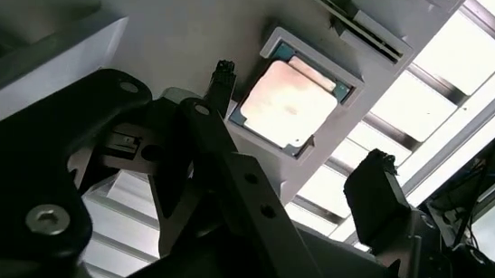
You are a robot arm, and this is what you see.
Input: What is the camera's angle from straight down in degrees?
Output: 33 deg.
